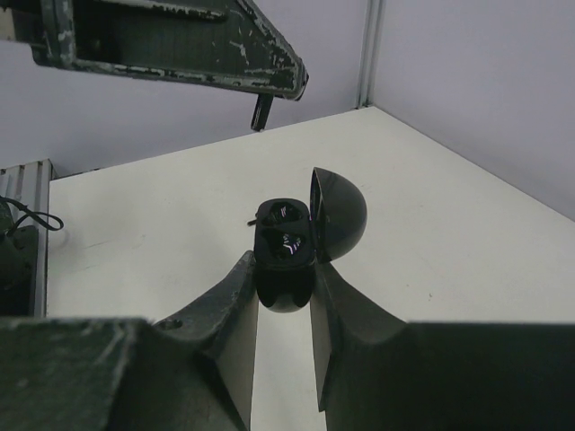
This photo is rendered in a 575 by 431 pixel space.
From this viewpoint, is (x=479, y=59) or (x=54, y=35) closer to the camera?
(x=54, y=35)

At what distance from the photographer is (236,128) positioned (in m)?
0.808

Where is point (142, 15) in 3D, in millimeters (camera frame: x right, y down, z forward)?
(-52, -72, 122)

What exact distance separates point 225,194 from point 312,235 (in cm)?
45.5

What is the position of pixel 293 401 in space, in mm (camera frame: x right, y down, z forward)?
(4, 171, 323)

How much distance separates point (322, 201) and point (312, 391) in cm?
26.7

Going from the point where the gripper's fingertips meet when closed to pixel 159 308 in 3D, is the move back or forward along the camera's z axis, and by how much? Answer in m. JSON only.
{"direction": "forward", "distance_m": 0.252}

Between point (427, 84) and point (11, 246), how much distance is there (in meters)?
0.754

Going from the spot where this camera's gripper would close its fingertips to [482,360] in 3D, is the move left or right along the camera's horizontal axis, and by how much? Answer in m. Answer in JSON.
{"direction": "right", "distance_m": 0.019}

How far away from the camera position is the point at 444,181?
597 mm

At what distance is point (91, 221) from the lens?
519 millimetres

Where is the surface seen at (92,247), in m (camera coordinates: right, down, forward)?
(-0.270, 0.041, 0.478)

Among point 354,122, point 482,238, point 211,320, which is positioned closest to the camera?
point 211,320

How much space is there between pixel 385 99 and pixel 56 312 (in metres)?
0.775

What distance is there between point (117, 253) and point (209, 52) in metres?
0.411

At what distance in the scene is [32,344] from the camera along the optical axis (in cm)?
3.3

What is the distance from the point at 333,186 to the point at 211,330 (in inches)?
2.89

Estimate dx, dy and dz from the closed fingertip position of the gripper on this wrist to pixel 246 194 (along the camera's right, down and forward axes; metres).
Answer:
(-0.067, -0.056, 0.421)

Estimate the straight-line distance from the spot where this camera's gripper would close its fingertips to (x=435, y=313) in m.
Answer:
0.312

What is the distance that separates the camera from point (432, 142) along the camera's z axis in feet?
2.321

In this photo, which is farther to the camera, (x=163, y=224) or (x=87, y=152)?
(x=87, y=152)

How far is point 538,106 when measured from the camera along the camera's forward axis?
1.764 ft

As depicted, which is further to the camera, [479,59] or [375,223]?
[479,59]

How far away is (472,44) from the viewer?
23.84 inches

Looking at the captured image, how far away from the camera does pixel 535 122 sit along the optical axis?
0.550 meters

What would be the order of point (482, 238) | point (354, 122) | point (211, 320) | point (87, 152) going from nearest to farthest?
point (211, 320) → point (482, 238) → point (87, 152) → point (354, 122)

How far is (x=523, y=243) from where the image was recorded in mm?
481
